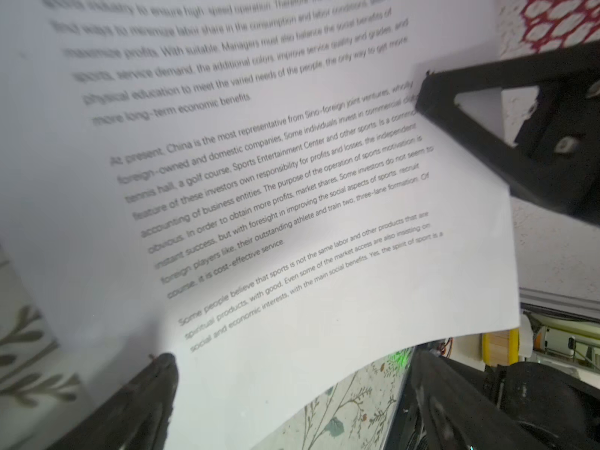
From where this photo was taken, how far away is pixel (372, 209)? 14.5cm
Pixel (270, 114) is it farther from camera than pixel (427, 409)? Answer yes or no. yes
Which is more close to camera, pixel (134, 209) or pixel (242, 429)? pixel (134, 209)
Estimate how far from the lens pixel (213, 134) is. 10.7cm
Depth reading at pixel (75, 23)? 7.8cm
Now find how far pixel (75, 23) is from pixel (242, 429). 17.4cm
